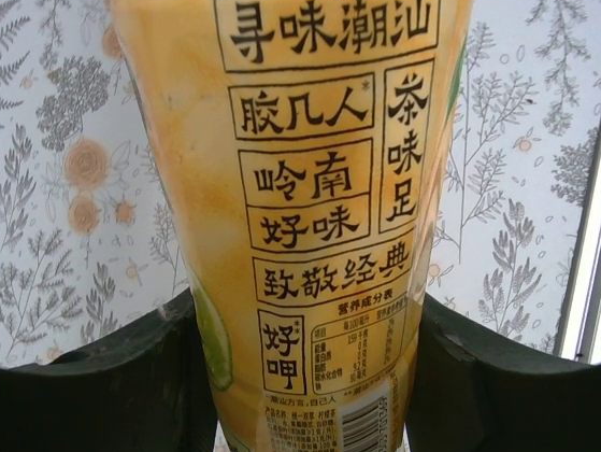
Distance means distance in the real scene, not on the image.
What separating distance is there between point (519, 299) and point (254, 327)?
271 mm

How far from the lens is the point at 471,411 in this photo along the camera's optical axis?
0.238 feet

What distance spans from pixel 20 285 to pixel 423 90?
405 millimetres

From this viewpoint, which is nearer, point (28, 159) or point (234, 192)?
point (234, 192)

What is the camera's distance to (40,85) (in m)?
0.36

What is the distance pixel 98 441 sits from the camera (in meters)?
0.06

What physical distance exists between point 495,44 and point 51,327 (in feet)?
1.36

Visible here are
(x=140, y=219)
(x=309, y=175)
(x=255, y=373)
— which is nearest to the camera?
(x=309, y=175)

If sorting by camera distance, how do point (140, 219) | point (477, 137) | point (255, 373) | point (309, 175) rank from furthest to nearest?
point (140, 219) → point (477, 137) → point (255, 373) → point (309, 175)

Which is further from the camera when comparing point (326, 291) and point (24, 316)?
point (24, 316)

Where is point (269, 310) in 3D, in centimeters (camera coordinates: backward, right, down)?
(-7.1, -0.5, 1.4)

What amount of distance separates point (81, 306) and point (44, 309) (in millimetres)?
35

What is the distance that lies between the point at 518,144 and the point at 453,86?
263mm

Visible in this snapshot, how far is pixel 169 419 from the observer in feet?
0.28

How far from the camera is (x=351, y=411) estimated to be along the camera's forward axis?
83 millimetres

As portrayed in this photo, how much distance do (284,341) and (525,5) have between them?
32.1cm

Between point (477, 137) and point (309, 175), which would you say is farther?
point (477, 137)

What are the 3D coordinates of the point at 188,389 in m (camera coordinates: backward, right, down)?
(-0.094, -0.025, 0.036)

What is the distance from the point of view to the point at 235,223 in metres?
0.06

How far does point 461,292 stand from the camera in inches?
11.67

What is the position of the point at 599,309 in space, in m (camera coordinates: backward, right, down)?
(-0.280, 0.203, 0.057)

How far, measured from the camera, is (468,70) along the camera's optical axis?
0.30 m

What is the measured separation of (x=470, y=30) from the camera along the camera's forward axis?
0.30m
